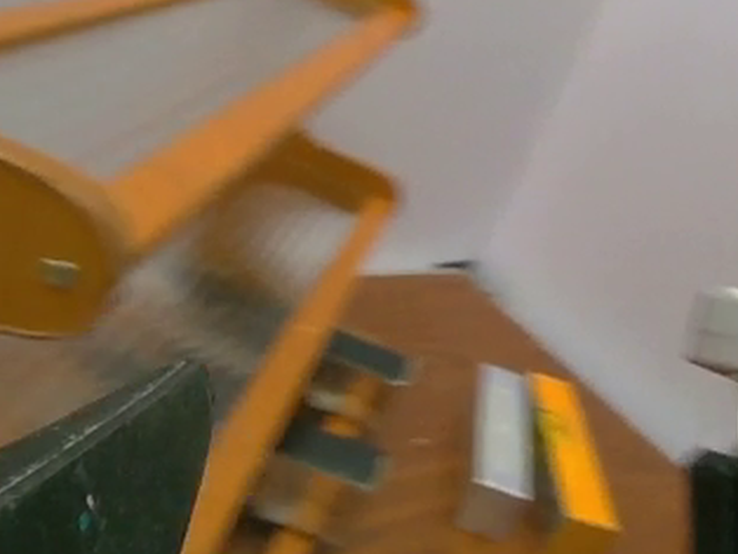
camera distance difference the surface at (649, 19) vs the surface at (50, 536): 81.3 cm.
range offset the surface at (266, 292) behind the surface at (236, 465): 26.0 cm.
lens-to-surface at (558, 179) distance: 101.9 cm.
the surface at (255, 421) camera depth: 41.3 cm.
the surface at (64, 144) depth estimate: 26.5 cm.
